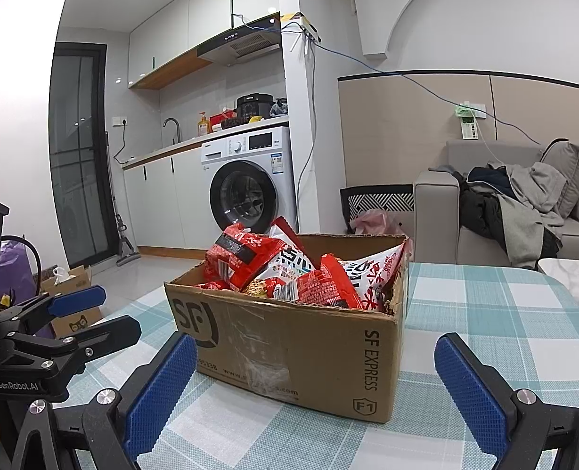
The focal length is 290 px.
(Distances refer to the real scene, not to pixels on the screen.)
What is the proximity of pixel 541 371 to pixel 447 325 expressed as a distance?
0.423ft

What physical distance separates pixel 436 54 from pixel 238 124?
139.7cm

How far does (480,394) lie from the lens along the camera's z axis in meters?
0.06

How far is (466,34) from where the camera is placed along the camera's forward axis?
130.0cm

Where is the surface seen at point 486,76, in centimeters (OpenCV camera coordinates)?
(120.8, -104.9, 131.1)

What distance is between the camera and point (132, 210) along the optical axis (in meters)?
2.46

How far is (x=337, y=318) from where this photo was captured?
0.16 metres

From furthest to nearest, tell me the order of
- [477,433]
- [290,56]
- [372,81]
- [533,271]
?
[372,81], [290,56], [533,271], [477,433]

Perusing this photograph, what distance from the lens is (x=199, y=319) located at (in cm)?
22.7

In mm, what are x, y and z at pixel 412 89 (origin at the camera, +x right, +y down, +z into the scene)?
(769, -965, 1586)

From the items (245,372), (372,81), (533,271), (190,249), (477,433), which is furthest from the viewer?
(190,249)

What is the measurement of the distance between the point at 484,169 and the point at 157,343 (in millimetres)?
1549

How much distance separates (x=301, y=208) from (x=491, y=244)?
38.71 inches

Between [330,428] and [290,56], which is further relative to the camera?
[290,56]

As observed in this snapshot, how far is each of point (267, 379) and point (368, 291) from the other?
10.8 cm

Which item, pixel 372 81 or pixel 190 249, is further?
pixel 190 249

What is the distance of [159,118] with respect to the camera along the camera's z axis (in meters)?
2.63

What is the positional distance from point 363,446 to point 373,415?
0.99 inches

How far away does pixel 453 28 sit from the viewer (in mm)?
1327

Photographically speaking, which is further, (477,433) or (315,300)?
(315,300)

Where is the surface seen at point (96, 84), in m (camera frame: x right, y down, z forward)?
(-1.800, -1.403, 1.950)

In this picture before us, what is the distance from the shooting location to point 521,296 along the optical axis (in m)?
0.30

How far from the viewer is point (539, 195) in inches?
36.22
